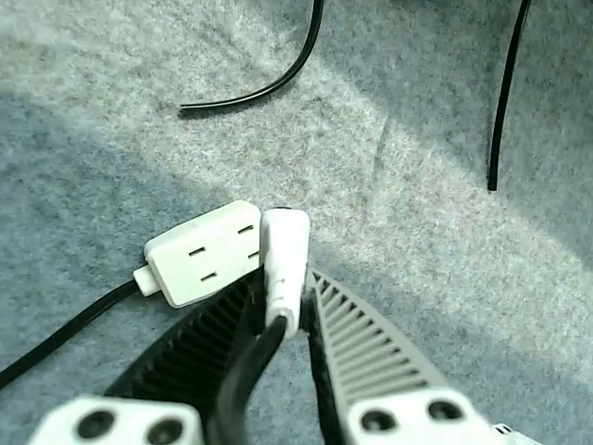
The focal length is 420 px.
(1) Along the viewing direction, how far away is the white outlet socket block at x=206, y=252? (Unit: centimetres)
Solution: ~17.3 cm.
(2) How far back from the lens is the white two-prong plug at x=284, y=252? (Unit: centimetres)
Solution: ~12.1 cm.
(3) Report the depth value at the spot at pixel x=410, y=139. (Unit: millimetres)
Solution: ~239 mm.
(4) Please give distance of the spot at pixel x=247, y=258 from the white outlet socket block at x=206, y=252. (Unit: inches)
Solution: ~0.7 in.
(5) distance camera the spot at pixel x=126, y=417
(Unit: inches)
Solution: ~2.8 in.
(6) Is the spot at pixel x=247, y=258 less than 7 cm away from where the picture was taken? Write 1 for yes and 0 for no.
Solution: 0
